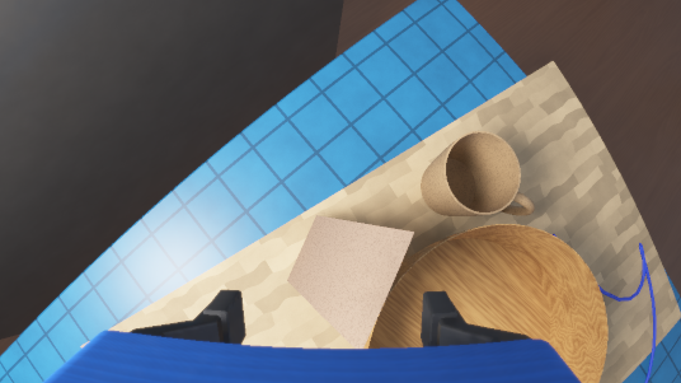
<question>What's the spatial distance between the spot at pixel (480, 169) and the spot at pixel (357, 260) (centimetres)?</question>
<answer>21.3cm</answer>
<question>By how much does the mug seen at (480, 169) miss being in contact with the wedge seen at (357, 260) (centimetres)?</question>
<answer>7.0cm</answer>
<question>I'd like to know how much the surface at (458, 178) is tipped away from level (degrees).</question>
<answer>0 degrees</answer>
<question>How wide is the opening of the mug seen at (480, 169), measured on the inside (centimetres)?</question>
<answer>7.2cm</answer>
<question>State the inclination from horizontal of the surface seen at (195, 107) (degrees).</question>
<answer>90 degrees</answer>
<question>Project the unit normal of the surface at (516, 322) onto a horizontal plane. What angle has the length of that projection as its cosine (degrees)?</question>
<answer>90 degrees</answer>
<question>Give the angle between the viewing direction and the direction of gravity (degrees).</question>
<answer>8 degrees</answer>
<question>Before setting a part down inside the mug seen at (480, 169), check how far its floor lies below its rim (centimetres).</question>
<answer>9.5cm</answer>
